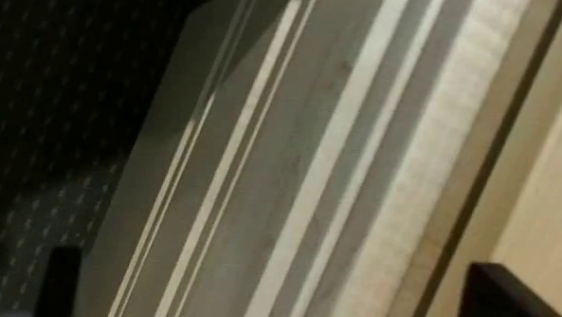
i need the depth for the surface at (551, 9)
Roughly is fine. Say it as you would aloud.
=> two hundred forty-seven millimetres
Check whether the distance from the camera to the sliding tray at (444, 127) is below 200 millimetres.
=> no
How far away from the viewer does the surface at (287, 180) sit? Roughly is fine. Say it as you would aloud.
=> three hundred twenty-nine millimetres
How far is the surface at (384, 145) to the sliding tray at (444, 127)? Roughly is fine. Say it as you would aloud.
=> twenty-two millimetres
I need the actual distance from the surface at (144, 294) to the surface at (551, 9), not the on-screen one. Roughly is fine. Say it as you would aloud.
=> three hundred forty-four millimetres
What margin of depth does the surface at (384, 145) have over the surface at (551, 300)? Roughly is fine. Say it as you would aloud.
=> thirty-four millimetres
